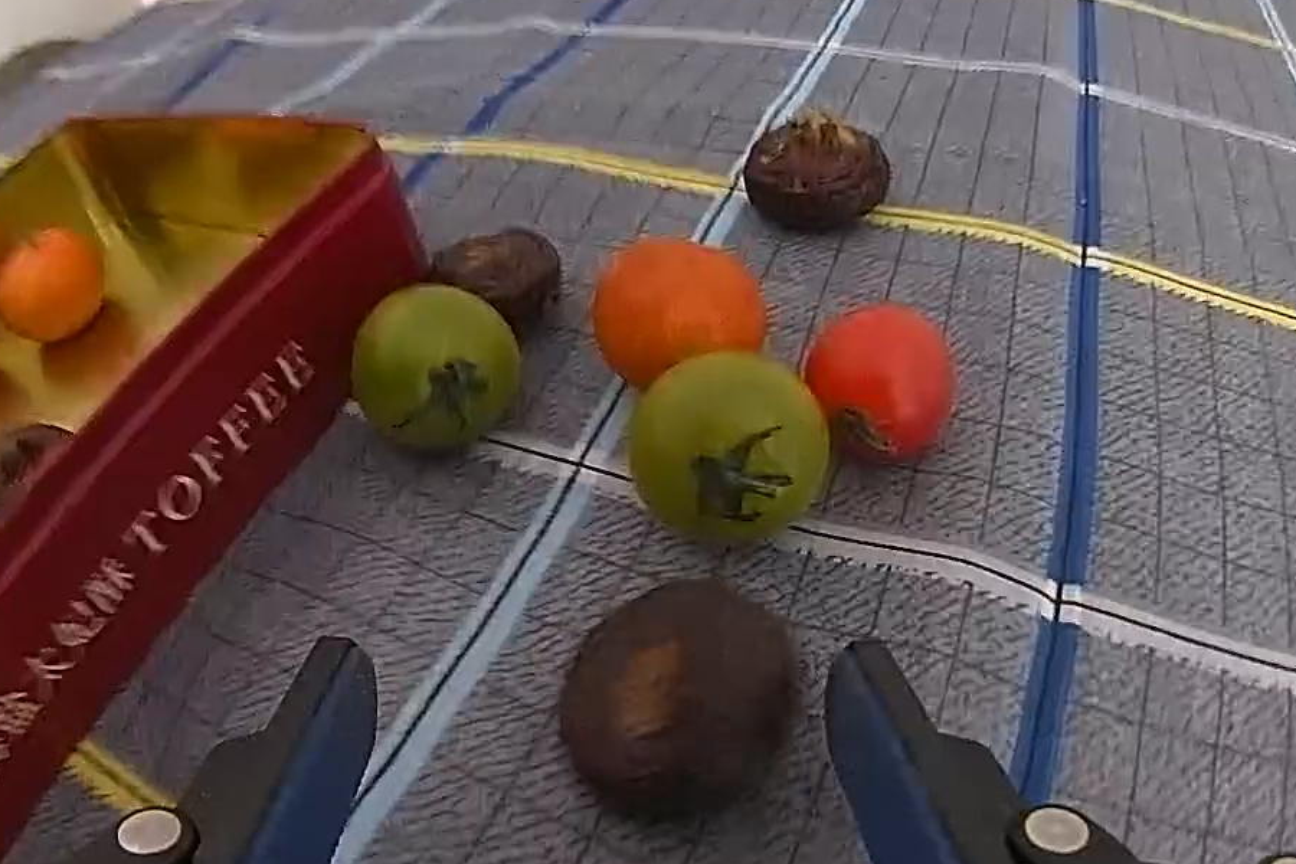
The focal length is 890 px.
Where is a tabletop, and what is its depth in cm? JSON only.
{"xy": [1253, 546], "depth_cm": 14.7}
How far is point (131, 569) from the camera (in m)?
0.167
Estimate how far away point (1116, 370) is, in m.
0.184
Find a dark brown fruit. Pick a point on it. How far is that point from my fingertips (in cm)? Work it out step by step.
Where the fingertips would meet: pixel (604, 673), depth ≈ 12.9 cm
Dark brown fruit: pixel (677, 697), depth ≈ 12.7 cm
Forward = object depth - fingertip depth = 12.7 - 12.9 = -0.2 cm
Right of the fingertips ≈ 1.1 cm
Down from the fingertips ≈ 0.3 cm
Total distance = √(forward² + right² + down²) = √((-0.2)² + 1.1² + 0.3²) = 1.2 cm
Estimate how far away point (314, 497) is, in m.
0.197
